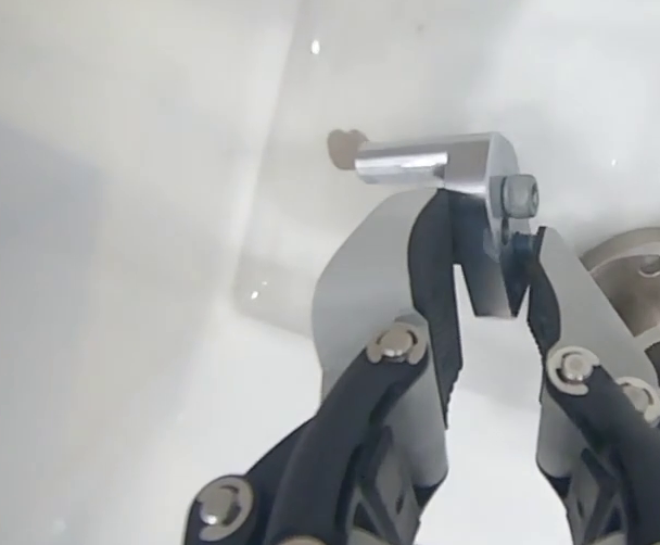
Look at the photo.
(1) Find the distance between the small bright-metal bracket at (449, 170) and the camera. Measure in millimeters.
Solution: 117
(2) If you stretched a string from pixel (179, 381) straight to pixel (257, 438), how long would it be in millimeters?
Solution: 35
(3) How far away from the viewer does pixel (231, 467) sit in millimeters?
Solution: 213
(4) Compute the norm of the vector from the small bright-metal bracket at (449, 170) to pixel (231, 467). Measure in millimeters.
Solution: 150
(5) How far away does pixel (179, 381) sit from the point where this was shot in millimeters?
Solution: 191
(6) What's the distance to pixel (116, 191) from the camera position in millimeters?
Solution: 154
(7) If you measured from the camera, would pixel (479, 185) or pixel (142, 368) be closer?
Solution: pixel (479, 185)
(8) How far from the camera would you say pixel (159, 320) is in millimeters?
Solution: 178
